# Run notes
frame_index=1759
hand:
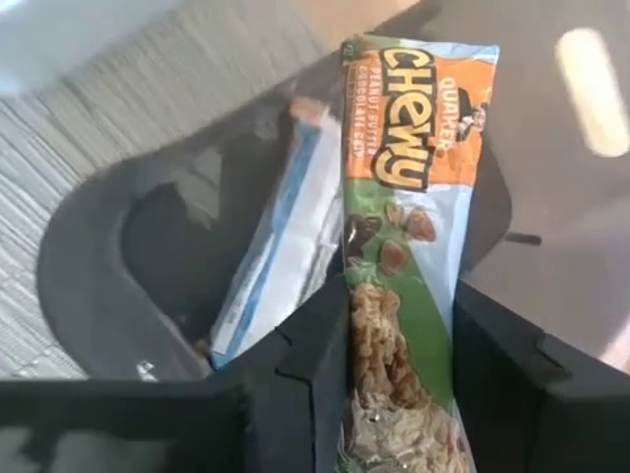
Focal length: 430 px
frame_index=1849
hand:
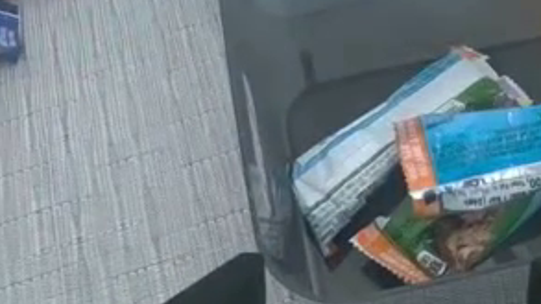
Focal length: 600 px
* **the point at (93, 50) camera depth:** 0.314 m
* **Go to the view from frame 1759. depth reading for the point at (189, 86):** 0.161 m
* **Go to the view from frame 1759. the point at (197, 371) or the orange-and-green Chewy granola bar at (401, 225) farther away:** The point at (197, 371)
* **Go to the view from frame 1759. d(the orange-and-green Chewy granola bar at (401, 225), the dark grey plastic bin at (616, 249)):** 0.277 m
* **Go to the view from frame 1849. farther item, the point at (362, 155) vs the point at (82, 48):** The point at (82, 48)
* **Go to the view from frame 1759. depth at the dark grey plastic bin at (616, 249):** 0.286 m
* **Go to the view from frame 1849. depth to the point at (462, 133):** 0.213 m
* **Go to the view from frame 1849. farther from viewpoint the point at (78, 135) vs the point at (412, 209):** The point at (78, 135)
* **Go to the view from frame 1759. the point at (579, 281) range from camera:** 0.269 m
